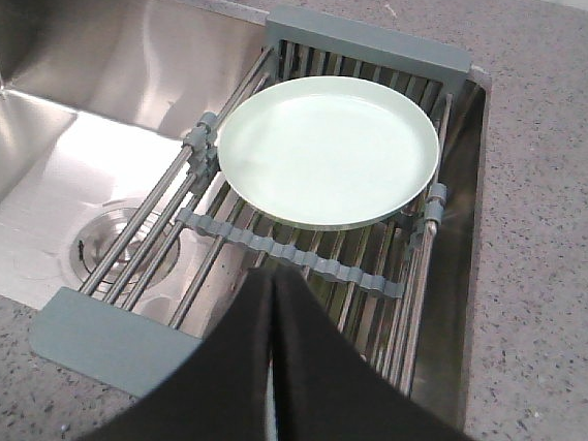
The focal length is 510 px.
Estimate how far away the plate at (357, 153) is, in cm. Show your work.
True span: about 17.0 cm
Endpoints: (218, 153), (438, 153)
Span in the image = 438 - 218 = 220 px
Depth = focal length * true span / span in the image = 510 * 17.0 / 220 = 39.4 cm
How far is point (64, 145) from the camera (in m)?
0.597
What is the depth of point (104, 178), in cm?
56.7
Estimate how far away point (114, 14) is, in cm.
53.4
